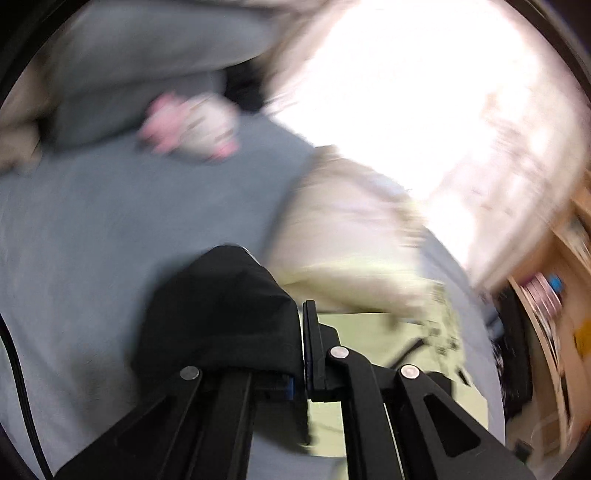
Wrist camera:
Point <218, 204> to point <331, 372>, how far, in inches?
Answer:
13.1 in
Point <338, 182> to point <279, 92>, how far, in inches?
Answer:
39.6 in
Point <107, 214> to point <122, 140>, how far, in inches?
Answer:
8.9 in
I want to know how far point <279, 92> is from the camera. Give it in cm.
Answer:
100.7 cm
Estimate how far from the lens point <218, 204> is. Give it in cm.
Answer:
34.9 cm
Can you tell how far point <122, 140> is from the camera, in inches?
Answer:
12.4 in
